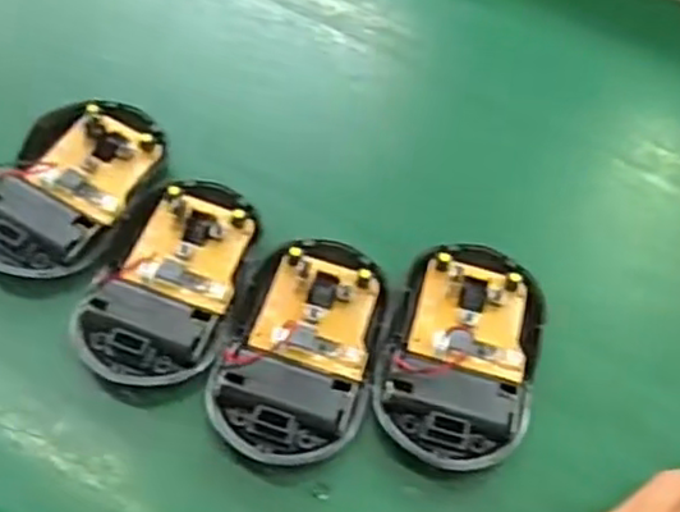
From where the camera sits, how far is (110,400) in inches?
12.37

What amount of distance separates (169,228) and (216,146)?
59 millimetres

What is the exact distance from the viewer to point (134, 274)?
0.33 meters

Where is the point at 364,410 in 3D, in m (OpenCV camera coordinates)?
(0.009, 0.059, 0.314)

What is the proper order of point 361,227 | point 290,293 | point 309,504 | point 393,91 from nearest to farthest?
point 309,504 → point 290,293 → point 361,227 → point 393,91

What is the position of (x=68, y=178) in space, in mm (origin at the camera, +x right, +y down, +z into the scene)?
(-117, -33, 355)

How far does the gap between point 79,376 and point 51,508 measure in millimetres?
50

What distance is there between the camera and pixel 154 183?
36.1cm

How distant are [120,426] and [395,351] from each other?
4.29 inches

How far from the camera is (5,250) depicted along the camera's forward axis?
0.33 meters

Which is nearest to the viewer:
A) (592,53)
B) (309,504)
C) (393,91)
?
(309,504)

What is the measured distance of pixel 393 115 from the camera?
415mm

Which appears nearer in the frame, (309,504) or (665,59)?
(309,504)

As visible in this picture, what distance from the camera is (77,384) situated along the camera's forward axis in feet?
1.03

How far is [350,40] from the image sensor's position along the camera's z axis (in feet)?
1.39

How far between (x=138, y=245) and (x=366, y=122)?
131 millimetres

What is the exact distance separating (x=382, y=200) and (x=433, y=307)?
2.83 inches

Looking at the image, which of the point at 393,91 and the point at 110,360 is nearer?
the point at 110,360

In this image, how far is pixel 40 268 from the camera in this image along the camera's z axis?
0.33 meters

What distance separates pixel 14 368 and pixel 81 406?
0.03m

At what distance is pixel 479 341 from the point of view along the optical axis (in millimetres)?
334

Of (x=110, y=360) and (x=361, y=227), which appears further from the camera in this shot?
(x=361, y=227)

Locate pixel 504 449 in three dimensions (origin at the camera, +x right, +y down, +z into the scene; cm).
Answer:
(6.1, 7.2, 30.9)
